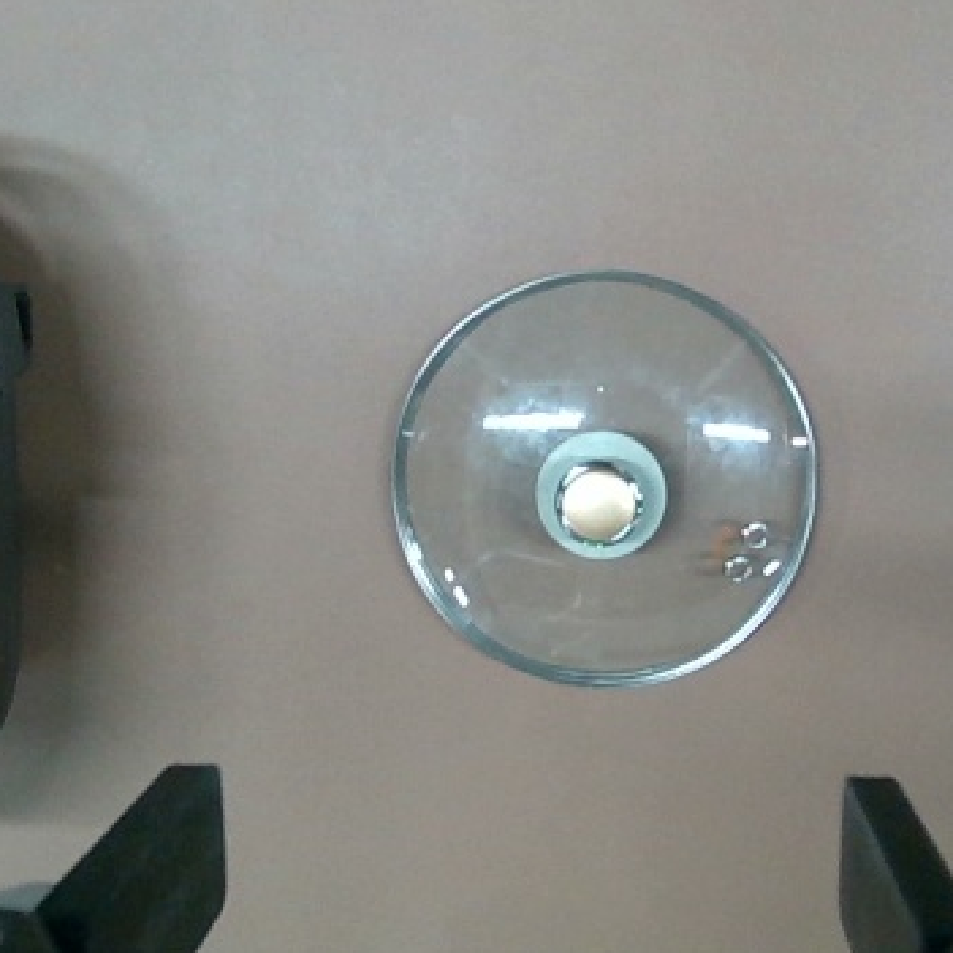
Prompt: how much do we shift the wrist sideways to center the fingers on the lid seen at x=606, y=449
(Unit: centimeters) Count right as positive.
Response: 1.3

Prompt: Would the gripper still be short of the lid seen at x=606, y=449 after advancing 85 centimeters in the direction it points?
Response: nope

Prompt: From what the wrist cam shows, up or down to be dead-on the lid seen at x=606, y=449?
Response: up

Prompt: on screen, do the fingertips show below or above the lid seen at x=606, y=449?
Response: below

